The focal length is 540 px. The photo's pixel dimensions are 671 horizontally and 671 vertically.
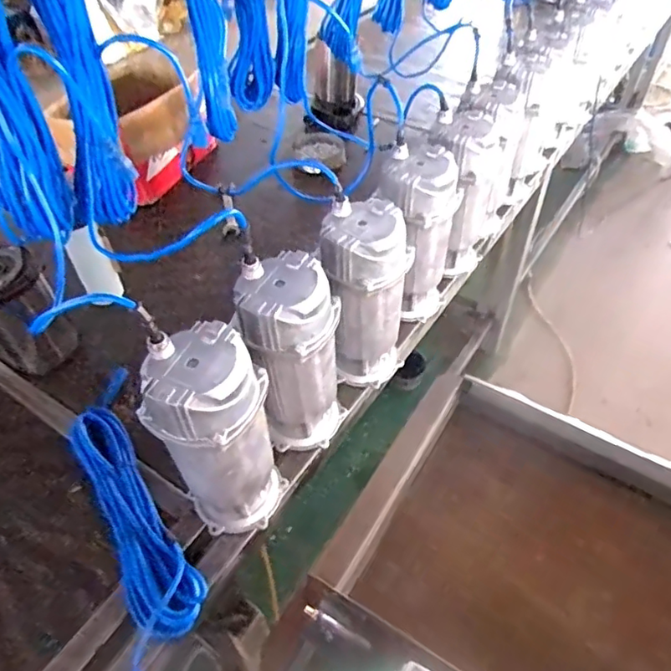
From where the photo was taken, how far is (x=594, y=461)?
92.7 centimetres

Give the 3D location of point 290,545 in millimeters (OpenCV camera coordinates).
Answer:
(-127, 594, 1545)

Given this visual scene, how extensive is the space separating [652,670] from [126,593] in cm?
74.4

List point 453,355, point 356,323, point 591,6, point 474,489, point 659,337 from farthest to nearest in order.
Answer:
point 659,337 > point 453,355 > point 591,6 > point 474,489 > point 356,323

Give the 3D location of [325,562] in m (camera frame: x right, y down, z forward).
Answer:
(-0.013, 0.305, 0.731)

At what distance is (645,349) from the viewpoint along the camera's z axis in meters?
2.071

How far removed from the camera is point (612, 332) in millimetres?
2159

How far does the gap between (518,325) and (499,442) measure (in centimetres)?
126.2

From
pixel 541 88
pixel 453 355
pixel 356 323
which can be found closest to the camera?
pixel 356 323

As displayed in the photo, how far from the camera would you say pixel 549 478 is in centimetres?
94.7

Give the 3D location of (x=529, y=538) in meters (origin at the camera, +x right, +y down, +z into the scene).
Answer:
(0.332, 0.347, 0.933)

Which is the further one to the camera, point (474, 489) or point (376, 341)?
point (474, 489)

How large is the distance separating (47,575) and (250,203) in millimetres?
865

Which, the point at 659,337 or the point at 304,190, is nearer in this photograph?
the point at 304,190

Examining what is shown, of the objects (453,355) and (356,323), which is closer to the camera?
(356,323)

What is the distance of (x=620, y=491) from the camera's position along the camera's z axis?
0.904 metres

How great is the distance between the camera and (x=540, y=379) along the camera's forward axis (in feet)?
6.255

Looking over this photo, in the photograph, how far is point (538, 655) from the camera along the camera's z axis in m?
0.855

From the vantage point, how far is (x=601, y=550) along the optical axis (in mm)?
887

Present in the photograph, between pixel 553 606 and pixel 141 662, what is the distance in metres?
0.626

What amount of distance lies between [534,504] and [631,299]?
1.675 metres

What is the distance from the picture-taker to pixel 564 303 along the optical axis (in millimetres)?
2318

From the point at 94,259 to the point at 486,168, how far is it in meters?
0.750
